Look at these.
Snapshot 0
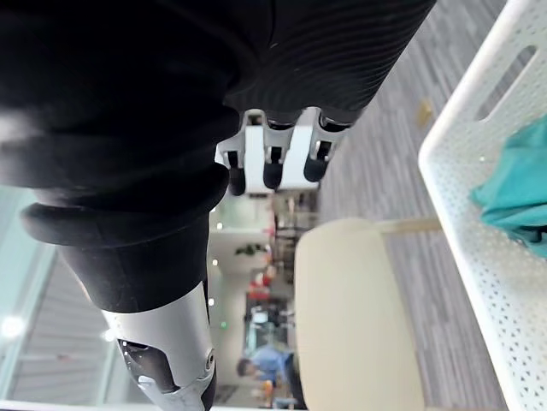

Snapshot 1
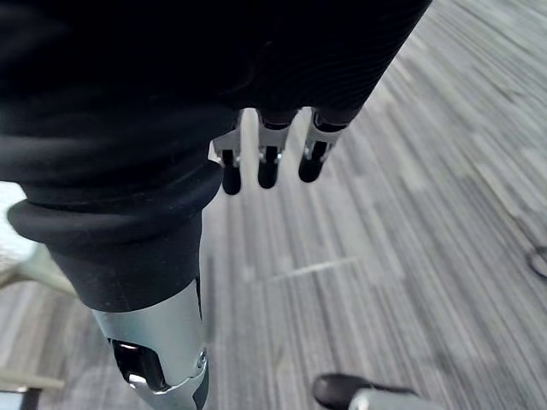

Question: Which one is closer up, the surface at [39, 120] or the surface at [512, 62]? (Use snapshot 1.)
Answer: The surface at [39, 120].

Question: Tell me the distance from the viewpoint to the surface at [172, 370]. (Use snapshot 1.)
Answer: Approximately 14.4 centimeters.

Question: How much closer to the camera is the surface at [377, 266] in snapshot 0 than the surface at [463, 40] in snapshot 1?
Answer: 40.9 centimeters.

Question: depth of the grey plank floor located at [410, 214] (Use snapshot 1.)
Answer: Approximately 70.5 centimeters.

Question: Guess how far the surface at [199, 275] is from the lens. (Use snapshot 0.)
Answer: Approximately 6.7 centimeters.

